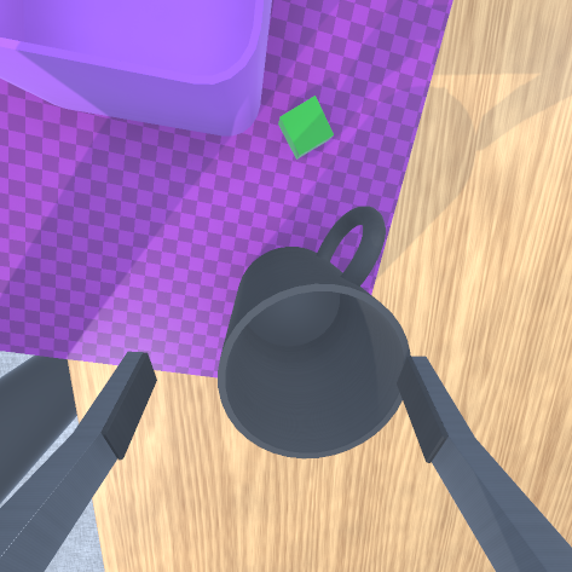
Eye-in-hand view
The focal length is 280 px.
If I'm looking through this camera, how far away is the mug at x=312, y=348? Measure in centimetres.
Somewhere near 21.4 centimetres.
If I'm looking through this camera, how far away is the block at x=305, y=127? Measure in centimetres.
Somewhere near 17.1 centimetres.
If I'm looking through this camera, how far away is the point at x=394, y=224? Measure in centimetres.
Somewhere near 20.9 centimetres.
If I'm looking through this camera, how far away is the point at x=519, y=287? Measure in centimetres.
Somewhere near 23.3 centimetres.
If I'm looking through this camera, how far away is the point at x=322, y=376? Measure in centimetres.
Somewhere near 18.0 centimetres.
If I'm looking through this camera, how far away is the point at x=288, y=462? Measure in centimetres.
Somewhere near 26.0 centimetres.
